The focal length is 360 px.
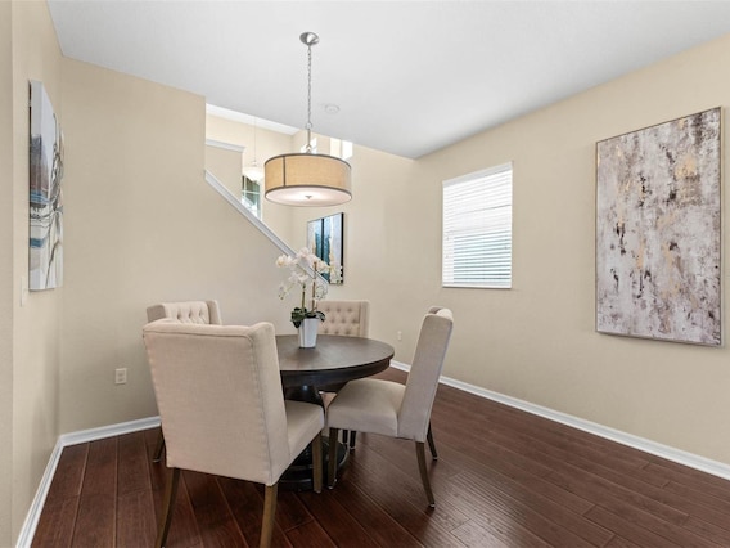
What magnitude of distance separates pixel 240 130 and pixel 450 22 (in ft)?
20.0

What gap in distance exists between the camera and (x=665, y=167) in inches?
101

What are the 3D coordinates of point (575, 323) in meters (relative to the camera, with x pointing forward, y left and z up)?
(3.12, -1.78, -0.42)

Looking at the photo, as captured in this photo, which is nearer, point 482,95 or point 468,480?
point 468,480

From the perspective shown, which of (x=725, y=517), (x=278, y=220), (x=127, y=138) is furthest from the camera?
(x=278, y=220)

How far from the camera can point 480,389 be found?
12.7 feet

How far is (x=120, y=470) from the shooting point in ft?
7.40

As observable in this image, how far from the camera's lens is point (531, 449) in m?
2.64

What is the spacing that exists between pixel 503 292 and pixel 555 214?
89 centimetres

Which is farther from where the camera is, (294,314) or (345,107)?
(345,107)

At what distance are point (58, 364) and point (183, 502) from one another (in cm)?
144

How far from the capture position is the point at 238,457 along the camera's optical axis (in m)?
1.50

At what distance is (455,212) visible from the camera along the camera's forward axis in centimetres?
421

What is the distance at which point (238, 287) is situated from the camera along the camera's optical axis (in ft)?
11.0

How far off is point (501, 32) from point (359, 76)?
1.05 m

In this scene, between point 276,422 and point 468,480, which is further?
point 468,480

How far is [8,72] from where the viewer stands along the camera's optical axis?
1462mm

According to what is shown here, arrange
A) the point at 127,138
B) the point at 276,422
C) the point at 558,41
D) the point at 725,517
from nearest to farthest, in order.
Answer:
the point at 276,422 < the point at 725,517 < the point at 558,41 < the point at 127,138

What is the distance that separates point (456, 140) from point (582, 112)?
132 cm

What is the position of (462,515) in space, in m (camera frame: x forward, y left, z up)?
(1.88, -0.50, -1.24)

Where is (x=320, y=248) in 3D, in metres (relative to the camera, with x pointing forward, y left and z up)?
(6.67, 0.82, 0.46)

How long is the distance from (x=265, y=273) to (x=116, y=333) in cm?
128

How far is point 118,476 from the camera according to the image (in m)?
2.18
